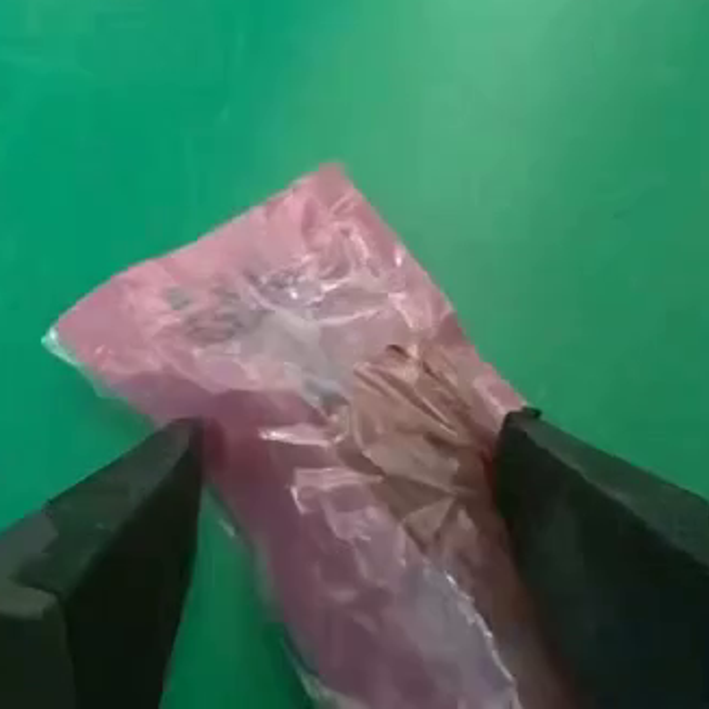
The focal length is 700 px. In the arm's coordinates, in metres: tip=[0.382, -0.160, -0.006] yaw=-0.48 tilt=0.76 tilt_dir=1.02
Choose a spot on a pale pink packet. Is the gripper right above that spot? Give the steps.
Pale pink packet: pixel (339, 417)
Going straight down, the gripper lands at: (355, 447)
Error right in the image ≈ -0.003 m
Error up in the image ≈ 0.003 m
Image right, in the arm's axes = (cos(yaw), sin(yaw)) = (cos(-0.48), sin(-0.48)) = (0.887, -0.462)
Image up, in the arm's axes = (-sin(yaw), cos(yaw)) = (0.462, 0.887)
Move = error right * image right + error up * image up = -0.003 * (0.887, -0.462) + 0.003 * (0.462, 0.887) = (-0.001, 0.004) m
Goal = tip + move = (0.382, -0.160) + (-0.001, 0.004) = (0.381, -0.156) m
Distance to move = sqrt((-0.001)^2 + 0.004^2) = 0.004 m
Lined up (within 0.02 m)? 0.004 < 0.02, so yes
